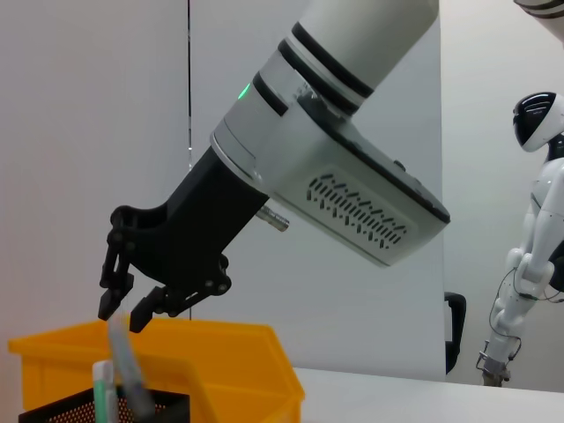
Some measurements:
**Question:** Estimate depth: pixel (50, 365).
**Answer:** ~44.7 centimeters

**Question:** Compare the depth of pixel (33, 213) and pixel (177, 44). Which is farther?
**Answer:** Pixel (177, 44)

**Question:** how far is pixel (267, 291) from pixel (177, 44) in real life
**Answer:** ~42.6 centimeters

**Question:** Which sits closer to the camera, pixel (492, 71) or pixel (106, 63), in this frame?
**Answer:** Pixel (106, 63)

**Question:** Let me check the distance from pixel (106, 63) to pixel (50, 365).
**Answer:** ~42.6 centimeters

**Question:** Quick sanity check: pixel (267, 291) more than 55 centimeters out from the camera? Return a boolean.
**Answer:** True

